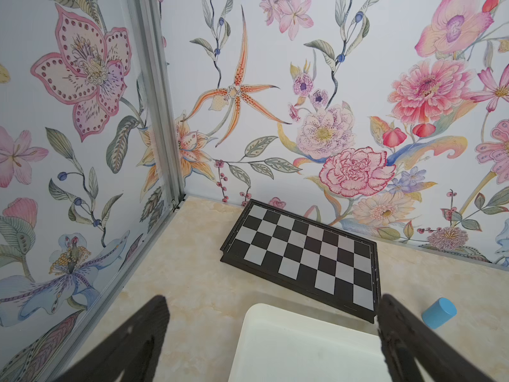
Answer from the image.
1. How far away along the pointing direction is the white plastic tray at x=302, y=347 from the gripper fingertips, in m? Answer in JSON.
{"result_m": 0.138}
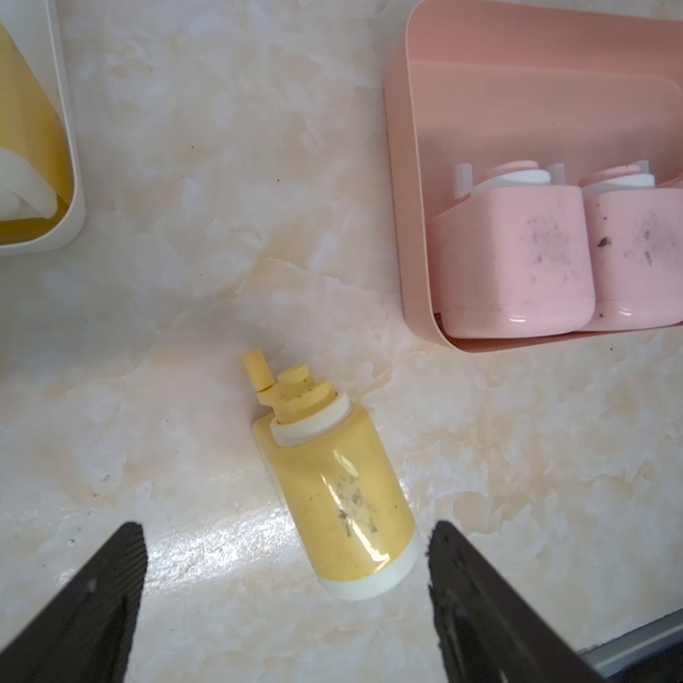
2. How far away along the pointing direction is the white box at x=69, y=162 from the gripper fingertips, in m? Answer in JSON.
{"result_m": 0.130}
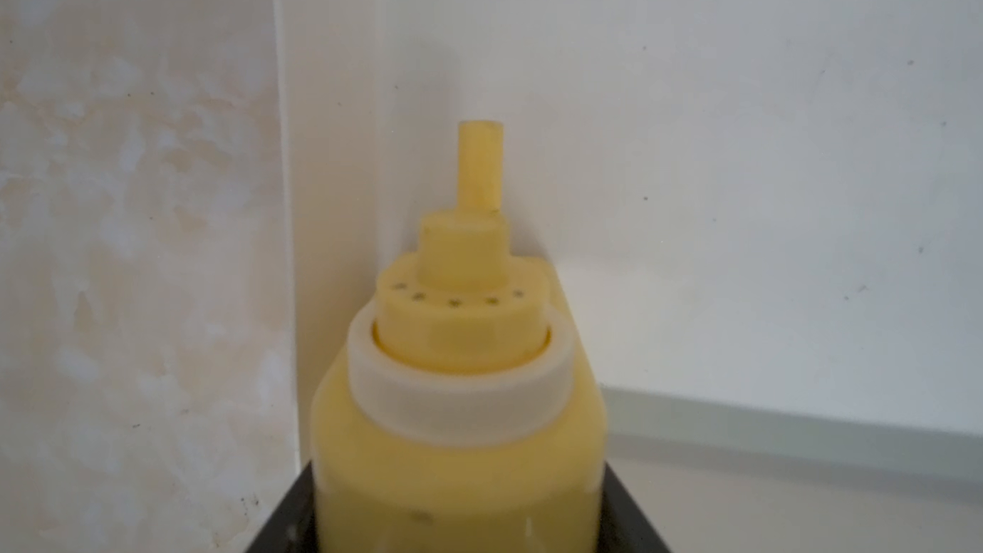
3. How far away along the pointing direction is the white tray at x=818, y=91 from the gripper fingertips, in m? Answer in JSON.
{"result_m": 0.053}
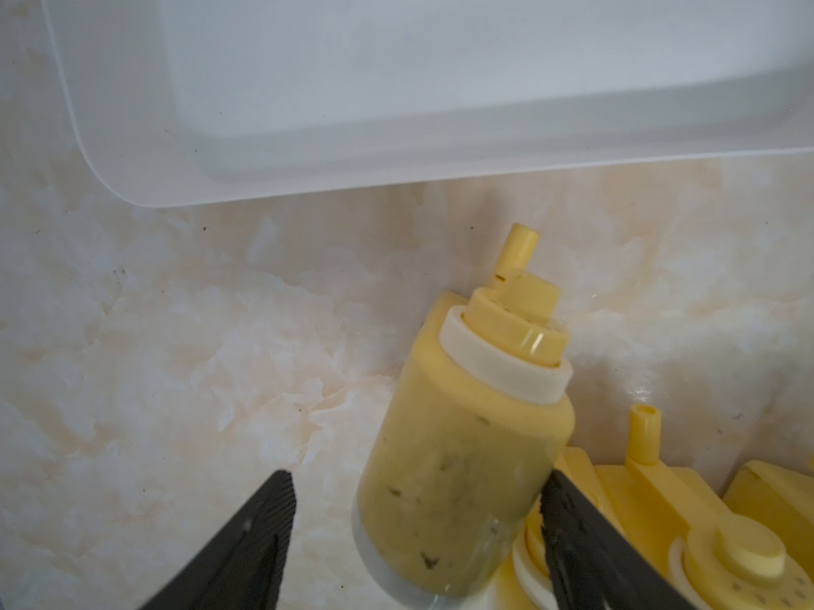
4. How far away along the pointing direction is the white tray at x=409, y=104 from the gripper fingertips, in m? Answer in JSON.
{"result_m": 0.094}
